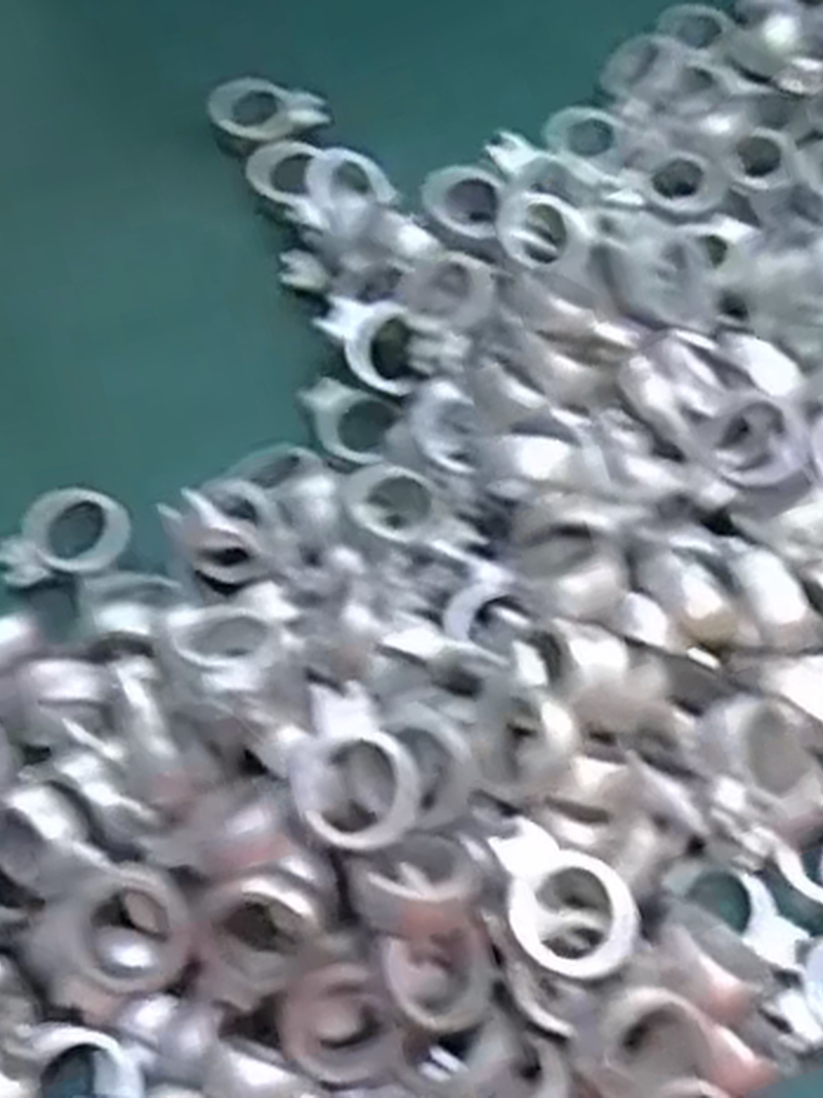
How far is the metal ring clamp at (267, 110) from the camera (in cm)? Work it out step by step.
Opposite edges: (205, 105), (329, 118)
Physical size ≈ 4.1 cm
Size in pixels = √((329 − 205)² + (118 − 105)²) = 125 px
Focal length ≈ 1400 px
Depth = focal length × physical size ÷ size in pixels = 1400 × 4.1 ÷ 125 = 45.9 cm
